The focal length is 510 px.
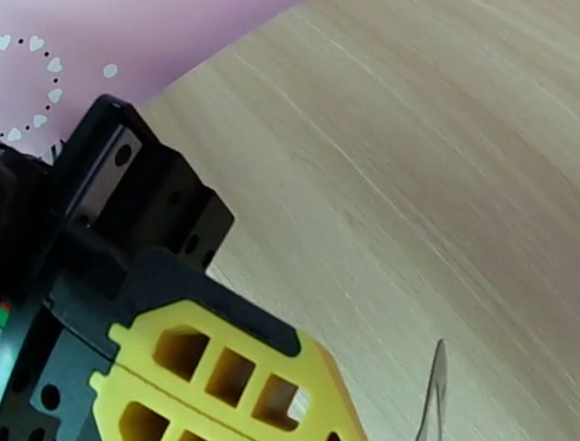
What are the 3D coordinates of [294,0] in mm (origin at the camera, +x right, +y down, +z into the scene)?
(-5, -358, 768)

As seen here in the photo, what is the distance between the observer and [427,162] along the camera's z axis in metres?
0.49

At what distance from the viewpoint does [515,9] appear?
1.871 ft

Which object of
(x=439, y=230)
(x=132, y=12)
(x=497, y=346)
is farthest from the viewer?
(x=132, y=12)

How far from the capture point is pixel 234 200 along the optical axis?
1.755ft

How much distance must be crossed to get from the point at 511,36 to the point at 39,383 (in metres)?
0.61

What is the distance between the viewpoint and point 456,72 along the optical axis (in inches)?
21.17

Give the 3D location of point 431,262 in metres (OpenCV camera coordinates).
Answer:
(0.123, 0.036, 0.433)

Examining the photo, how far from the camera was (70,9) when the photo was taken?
59.5cm

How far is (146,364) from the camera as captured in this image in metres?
0.10

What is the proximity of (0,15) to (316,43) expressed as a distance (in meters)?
0.44

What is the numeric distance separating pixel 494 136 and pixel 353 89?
0.565 feet

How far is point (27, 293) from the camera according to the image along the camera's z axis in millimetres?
102

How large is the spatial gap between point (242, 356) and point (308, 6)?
2.214 ft

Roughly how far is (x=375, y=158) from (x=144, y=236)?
404 millimetres

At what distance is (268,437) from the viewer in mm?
95

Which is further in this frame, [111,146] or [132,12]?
[132,12]

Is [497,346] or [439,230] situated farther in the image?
[439,230]

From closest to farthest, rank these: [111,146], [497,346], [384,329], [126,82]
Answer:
1. [111,146]
2. [497,346]
3. [384,329]
4. [126,82]

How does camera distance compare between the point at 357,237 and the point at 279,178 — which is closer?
the point at 357,237

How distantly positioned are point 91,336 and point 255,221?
41.7 centimetres

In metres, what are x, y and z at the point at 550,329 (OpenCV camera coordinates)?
(0.211, 0.088, 0.368)

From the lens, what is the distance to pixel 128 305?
0.10 metres
